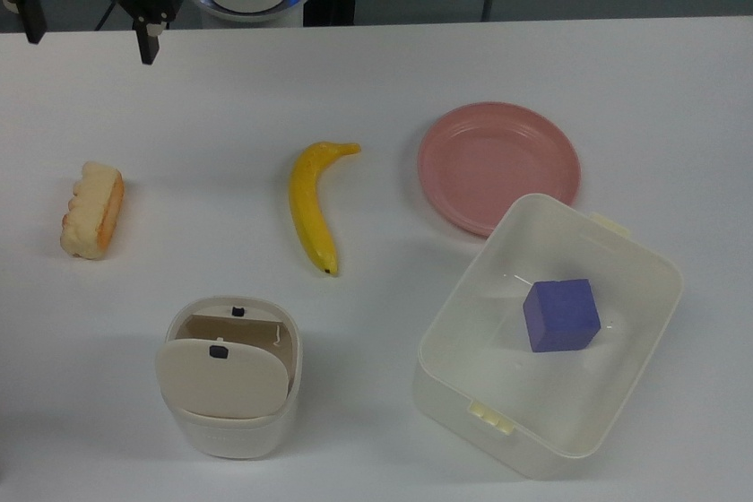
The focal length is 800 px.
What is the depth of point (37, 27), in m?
0.62
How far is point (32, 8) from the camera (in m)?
0.60
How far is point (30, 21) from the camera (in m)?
0.61
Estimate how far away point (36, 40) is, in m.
0.62
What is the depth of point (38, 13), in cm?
61.5
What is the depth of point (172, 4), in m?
0.57
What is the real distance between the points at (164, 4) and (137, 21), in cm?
2.9
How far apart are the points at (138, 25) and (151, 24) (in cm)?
1.0
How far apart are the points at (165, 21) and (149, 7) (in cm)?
1.6
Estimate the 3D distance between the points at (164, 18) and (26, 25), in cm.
11.9
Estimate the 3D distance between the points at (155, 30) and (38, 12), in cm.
10.1
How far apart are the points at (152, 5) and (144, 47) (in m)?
0.04
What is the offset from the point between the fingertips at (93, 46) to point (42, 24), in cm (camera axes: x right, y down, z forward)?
-4.1, -1.8, 0.3
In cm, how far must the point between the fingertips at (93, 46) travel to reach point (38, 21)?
4.5
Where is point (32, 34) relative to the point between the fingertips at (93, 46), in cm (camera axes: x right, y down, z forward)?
-4.4, -0.6, -0.9
